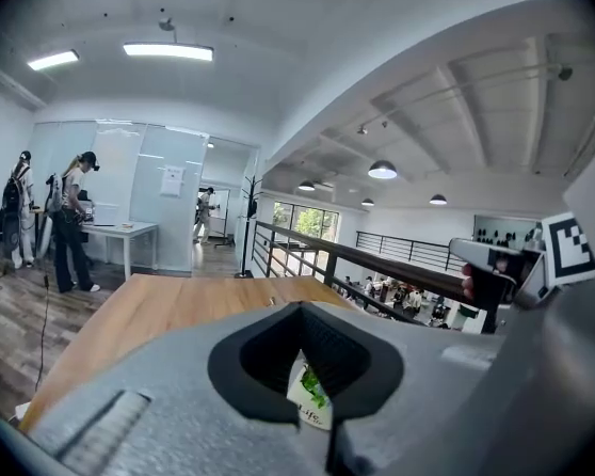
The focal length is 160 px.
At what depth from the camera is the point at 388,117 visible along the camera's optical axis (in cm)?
260.8

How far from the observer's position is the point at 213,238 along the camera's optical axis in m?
5.203

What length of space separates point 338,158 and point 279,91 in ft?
10.409

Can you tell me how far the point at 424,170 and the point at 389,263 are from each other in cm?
591.0

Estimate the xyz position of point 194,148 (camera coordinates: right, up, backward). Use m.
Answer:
(-1.753, 1.466, -2.226)

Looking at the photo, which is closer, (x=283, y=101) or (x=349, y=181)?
(x=283, y=101)

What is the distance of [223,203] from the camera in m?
4.647

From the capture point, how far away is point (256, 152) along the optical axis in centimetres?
275.2

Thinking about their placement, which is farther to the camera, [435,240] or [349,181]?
[349,181]

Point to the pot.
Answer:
(308, 396)

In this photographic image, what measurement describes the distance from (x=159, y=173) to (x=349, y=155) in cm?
497.7

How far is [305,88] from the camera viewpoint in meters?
1.693

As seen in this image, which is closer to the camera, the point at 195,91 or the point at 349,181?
the point at 195,91

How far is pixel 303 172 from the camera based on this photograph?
614.2cm

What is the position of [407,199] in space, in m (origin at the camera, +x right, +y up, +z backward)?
(4.346, 1.475, -5.458)

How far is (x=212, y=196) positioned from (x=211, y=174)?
2.293ft

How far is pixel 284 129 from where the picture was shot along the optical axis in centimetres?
220.8

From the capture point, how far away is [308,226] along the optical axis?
7203 mm
